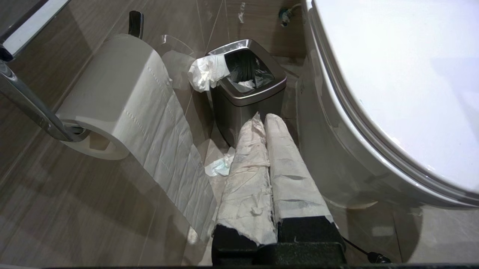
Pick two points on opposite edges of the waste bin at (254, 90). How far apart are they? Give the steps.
True span ≈ 22.6 cm
Edges: (211, 97), (285, 86)
Span in pixels = √((285 - 211)² + (97 - 86)²) = 75 px
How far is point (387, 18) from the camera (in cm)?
48.9
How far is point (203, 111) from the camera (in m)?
0.82
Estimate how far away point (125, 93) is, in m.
0.21
